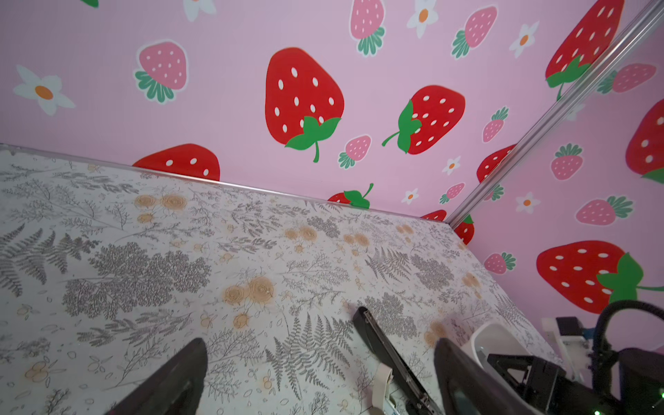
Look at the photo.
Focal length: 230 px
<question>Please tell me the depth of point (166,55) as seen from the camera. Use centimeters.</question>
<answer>36.9</answer>
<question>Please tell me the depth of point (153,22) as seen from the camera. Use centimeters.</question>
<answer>34.1</answer>
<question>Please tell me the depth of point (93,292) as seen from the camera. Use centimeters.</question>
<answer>28.0</answer>
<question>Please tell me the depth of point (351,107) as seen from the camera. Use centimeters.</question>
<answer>51.4</answer>
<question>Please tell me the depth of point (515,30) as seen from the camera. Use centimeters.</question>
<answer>50.5</answer>
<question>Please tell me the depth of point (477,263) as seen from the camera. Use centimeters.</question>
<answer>75.3</answer>
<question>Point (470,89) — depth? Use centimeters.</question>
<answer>56.9</answer>
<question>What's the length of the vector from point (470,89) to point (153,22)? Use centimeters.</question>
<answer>65.4</answer>
